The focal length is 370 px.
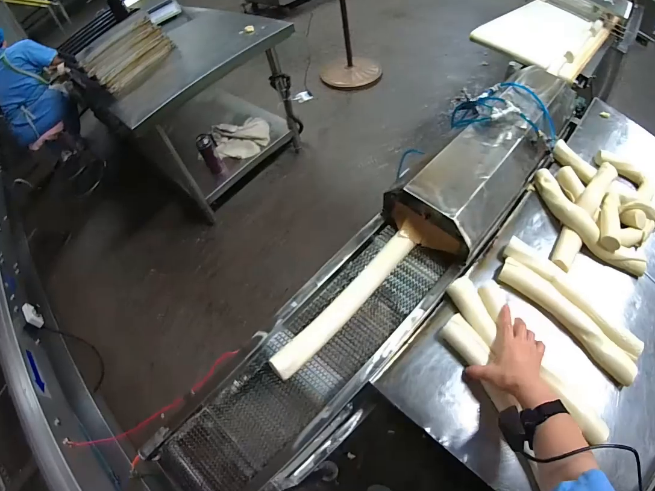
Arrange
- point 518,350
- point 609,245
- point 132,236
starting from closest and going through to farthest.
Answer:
point 518,350
point 609,245
point 132,236

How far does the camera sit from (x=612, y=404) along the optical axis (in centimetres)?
51.4

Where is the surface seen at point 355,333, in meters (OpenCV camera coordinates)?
(0.052, 0.163, 0.673)

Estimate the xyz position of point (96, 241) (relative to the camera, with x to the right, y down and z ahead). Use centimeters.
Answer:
(-138.8, -5.5, 192.6)

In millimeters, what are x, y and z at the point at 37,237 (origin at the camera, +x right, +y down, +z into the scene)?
(-1989, -107, 1983)

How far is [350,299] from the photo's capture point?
69.1 centimetres

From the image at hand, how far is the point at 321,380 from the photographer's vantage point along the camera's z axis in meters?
0.634

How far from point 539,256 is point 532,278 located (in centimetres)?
7.1

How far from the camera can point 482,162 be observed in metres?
0.700

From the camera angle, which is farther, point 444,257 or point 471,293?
point 444,257

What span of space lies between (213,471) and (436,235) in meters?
0.613

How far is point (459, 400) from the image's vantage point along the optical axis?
0.577 meters

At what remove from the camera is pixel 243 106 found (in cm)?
201.1

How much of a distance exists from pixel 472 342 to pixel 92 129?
2476 mm

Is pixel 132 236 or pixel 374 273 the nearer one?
pixel 374 273

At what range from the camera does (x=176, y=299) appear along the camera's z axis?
1.614 m

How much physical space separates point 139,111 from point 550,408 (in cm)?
142.9

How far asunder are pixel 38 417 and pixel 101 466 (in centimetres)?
20.1

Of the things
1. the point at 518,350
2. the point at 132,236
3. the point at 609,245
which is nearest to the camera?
the point at 518,350

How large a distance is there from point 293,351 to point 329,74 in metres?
2.063

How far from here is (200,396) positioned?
0.649 metres

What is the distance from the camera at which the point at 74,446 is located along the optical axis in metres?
0.617
